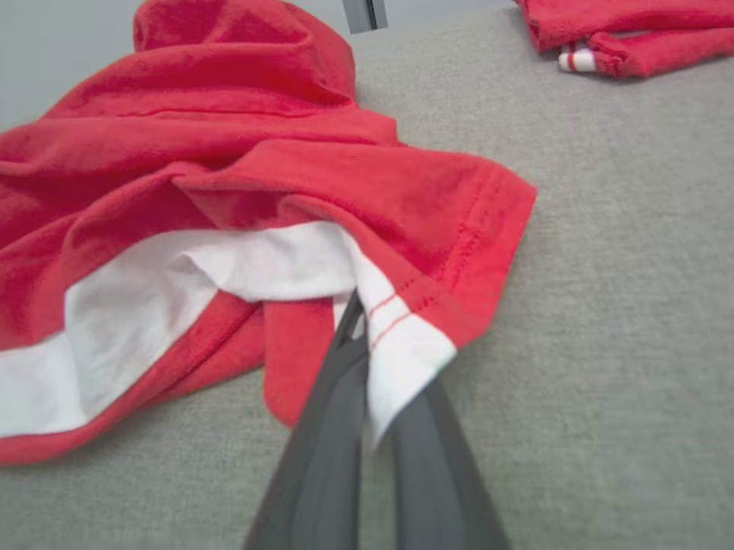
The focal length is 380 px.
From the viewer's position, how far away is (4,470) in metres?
0.139

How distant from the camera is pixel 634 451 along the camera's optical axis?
95 mm

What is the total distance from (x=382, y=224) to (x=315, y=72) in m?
0.106

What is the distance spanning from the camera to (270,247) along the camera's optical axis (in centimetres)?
13.0

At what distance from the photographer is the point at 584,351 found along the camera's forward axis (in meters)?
0.113

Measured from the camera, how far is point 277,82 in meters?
0.179

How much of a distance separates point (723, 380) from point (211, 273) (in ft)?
0.537

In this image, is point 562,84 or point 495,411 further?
point 562,84

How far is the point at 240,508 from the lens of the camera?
0.111 metres

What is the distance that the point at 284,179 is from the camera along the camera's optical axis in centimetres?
11.8

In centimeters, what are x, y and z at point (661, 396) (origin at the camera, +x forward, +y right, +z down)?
(10.1, 8.3, 3.4)

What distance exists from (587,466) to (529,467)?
0.015m

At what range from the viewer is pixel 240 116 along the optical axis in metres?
0.173

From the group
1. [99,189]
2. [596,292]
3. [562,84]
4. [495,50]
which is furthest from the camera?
[495,50]

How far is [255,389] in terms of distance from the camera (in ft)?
0.431

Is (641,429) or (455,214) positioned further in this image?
(455,214)

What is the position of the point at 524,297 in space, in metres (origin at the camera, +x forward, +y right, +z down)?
(0.128, 0.054, 0.008)

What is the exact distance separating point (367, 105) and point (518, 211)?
14.0cm

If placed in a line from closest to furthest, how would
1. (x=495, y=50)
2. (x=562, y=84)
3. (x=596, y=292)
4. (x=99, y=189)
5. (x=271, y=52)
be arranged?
(x=596, y=292) < (x=99, y=189) < (x=271, y=52) < (x=562, y=84) < (x=495, y=50)

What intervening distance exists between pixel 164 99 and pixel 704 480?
0.802ft

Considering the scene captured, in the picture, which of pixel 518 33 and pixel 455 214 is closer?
pixel 455 214

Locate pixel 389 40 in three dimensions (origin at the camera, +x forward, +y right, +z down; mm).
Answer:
(311, 19, -198)
